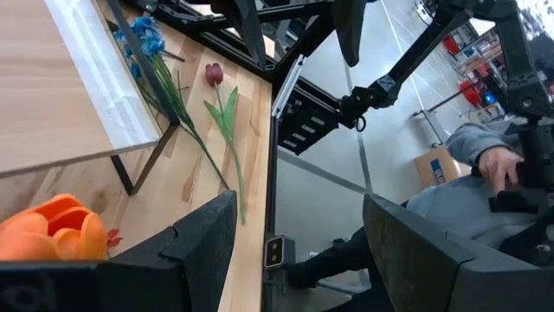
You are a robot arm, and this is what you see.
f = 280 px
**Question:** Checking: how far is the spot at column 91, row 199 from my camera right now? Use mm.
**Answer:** Approx. 353 millimetres.

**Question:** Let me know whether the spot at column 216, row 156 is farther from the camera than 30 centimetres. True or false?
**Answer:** True.

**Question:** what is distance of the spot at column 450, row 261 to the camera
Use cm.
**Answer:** Approx. 6 centimetres.

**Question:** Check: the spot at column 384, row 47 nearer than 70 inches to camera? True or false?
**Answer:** False.

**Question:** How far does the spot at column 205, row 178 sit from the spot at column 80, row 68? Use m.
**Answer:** Approx. 0.24 metres.

